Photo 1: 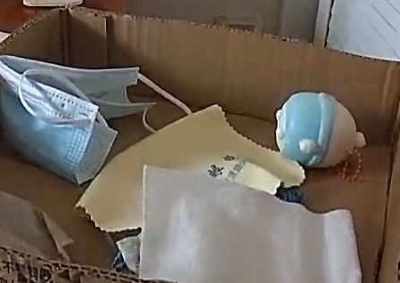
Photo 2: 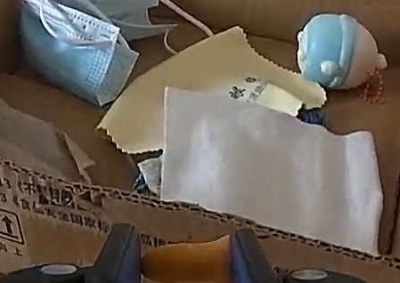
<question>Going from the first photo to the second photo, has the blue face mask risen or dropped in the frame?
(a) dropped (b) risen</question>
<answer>b</answer>
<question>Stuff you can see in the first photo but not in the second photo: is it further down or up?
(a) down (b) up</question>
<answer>b</answer>
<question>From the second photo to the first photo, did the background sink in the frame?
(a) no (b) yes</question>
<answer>b</answer>
